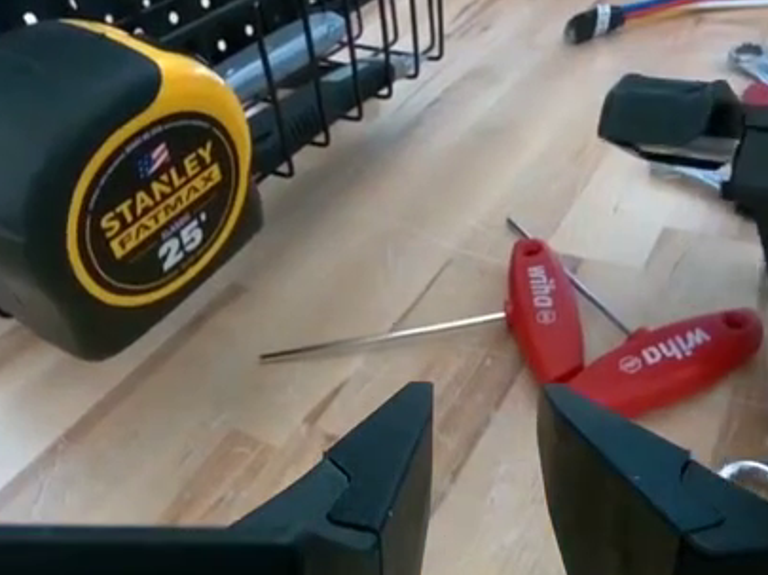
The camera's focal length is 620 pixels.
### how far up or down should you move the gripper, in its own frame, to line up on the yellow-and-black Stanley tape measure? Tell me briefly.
Just 3.2 centimetres up.

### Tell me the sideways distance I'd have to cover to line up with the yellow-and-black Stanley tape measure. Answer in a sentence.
It's 9.4 centimetres left.

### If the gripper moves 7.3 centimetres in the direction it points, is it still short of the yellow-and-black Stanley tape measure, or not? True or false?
False.

